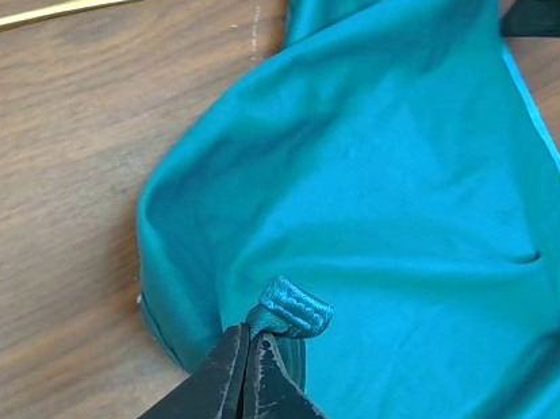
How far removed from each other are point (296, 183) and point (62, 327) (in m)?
0.145

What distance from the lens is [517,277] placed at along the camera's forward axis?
0.362 meters

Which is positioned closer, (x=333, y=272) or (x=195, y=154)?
(x=195, y=154)

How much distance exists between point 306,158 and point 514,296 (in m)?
0.183

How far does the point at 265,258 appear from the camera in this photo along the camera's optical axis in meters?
0.289

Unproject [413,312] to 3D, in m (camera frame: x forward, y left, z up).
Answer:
(0.329, -0.084, -0.066)

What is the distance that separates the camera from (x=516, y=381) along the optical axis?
357mm

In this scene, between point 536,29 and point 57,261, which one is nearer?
point 57,261

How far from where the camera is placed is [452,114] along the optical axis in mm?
357

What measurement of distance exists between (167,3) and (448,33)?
18.7 centimetres

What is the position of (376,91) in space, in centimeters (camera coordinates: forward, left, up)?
(33.4, -6.0, 7.3)

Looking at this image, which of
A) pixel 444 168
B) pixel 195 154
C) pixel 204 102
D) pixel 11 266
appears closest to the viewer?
pixel 11 266

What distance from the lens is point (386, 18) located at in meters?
0.331

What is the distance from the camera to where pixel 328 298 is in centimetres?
30.6

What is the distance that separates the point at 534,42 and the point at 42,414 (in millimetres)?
409

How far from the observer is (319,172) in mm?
310

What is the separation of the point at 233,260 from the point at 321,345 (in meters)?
0.073

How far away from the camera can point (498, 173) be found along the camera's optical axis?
369mm

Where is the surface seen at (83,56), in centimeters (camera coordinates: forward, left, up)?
(27.0, 9.9, 7.7)

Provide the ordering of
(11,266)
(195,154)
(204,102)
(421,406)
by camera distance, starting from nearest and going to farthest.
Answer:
(11,266) < (195,154) < (204,102) < (421,406)

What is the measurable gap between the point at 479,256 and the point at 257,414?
30.2cm

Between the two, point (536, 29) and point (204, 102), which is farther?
point (536, 29)

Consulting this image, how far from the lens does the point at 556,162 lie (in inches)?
15.42
